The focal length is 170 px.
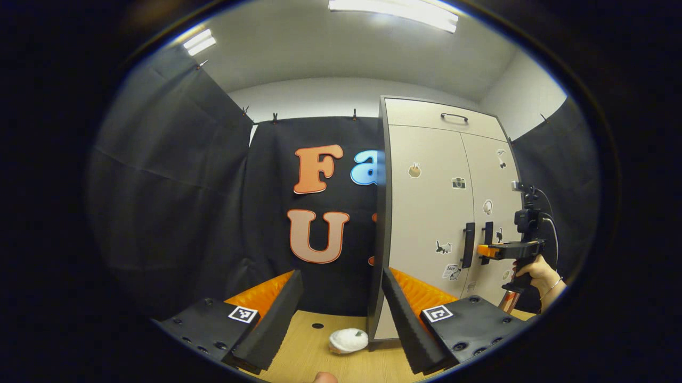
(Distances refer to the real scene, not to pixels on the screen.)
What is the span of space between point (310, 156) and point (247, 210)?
0.494 meters

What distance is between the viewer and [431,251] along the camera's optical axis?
15.29 inches

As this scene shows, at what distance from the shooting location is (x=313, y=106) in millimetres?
1798

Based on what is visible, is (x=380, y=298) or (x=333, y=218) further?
(x=333, y=218)

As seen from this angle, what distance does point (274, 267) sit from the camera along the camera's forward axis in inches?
32.37

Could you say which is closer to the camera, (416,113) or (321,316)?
(416,113)

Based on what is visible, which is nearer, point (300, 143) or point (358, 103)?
point (300, 143)

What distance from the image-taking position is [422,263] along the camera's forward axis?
0.385m

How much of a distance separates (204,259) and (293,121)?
3.495ft

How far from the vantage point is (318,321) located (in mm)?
676

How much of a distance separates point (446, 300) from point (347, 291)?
0.880m

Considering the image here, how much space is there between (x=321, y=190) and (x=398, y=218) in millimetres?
548

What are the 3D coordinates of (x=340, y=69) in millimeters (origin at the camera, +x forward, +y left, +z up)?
(1767, -7, 1955)

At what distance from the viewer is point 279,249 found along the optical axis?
845 millimetres

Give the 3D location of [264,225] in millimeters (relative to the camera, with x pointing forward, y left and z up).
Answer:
(837, 406, -197)

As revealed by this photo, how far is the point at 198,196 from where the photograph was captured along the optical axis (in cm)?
49.2

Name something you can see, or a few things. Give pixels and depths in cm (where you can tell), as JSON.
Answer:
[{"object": "shoe cabinet", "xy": [442, 213], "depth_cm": 40.7}, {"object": "table", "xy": [309, 361]}]

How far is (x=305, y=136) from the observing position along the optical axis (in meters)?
0.997
